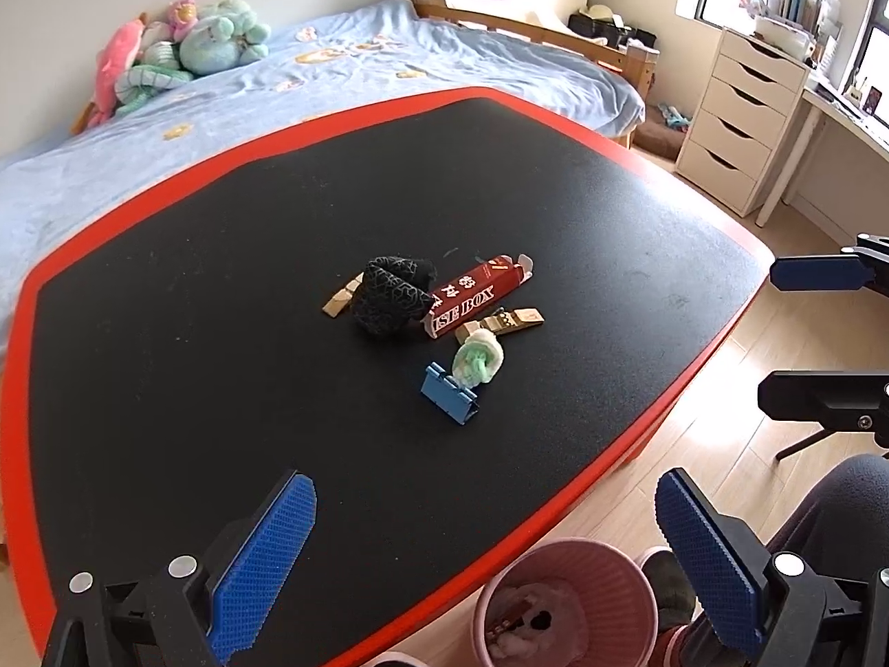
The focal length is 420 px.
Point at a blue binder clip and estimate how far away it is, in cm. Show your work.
Pixel: (450, 394)
Opposite edges: (425, 375), (474, 415)
Size in the image = √((474 − 425)² + (415 − 375)²) = 63 px
Real size ≈ 3.4 cm
Distance = focal length × real size ÷ size in the image = 420 × 3.4 ÷ 63 = 22.7 cm
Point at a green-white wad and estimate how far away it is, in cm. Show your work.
Pixel: (478, 359)
Opposite edges: (459, 349), (498, 370)
Size in the image = √((498 − 459)² + (370 − 349)²) = 44 px
Real size ≈ 2.5 cm
Distance = focal length × real size ÷ size in the image = 420 × 2.5 ÷ 44 = 23.9 cm
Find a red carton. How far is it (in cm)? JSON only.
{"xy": [474, 296], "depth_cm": 26.9}
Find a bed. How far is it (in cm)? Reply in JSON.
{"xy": [357, 60], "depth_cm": 85.3}
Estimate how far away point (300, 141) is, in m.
0.41
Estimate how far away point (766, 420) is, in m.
0.81
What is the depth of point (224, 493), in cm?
18.6
